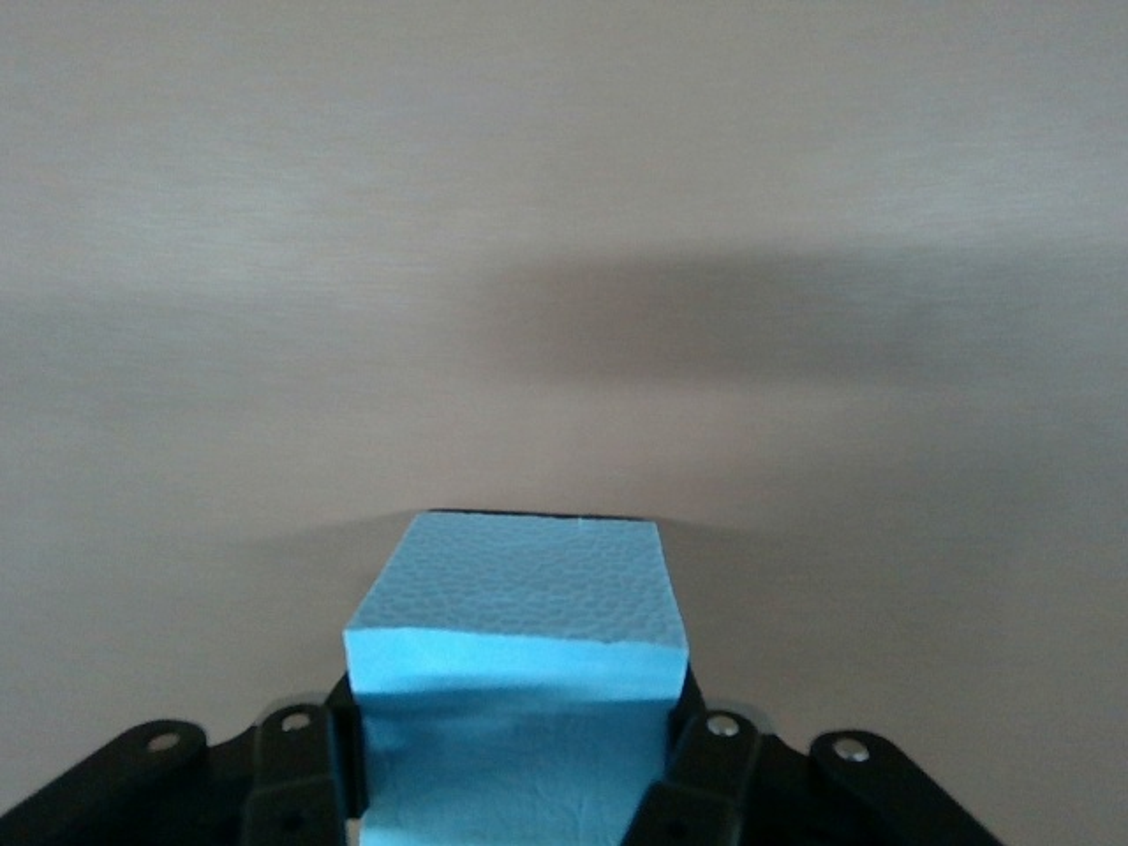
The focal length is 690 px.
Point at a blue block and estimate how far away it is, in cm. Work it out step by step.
Pixel: (519, 653)
Edge pixels: (351, 679), (682, 679)
Size in pixels = 682 - 351 = 331 px
True size ≈ 5.8 cm
Distance = focal length · true size / size in pixels = 690 · 5.8 / 331 = 12.1 cm
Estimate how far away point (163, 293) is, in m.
0.15
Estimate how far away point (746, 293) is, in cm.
15.6
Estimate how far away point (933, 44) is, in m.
0.15
